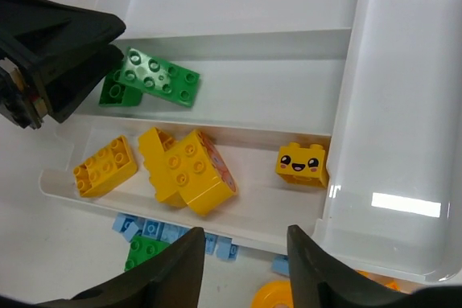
1. To decrease the gap between the yellow block at [111, 166] and the yellow face brick at [300, 166] by moving only the yellow block at [111, 166], do I sweep it left or right in the image?
right
2. Seen from the camera, is the motion right or left when the hand shifts sideways from where the yellow face brick at [300, 166] is to where the yellow block at [111, 166] is?
left
3. If the gripper moved right, as seen from its wrist camera, would that carry it toward the green square brick at [116, 95]?
no
